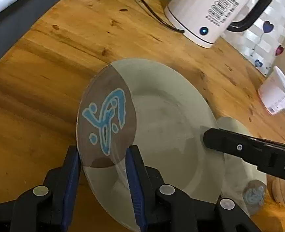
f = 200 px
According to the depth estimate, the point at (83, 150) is 11.5 centimetres from the camera.
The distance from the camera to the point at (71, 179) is 8.6 centimetres.
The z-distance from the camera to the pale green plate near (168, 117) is 18.4 centimetres.
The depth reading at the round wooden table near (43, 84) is 17.8 centimetres.
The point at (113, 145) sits 13.6 centimetres from the camera.
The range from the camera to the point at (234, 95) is 39.1 centimetres.
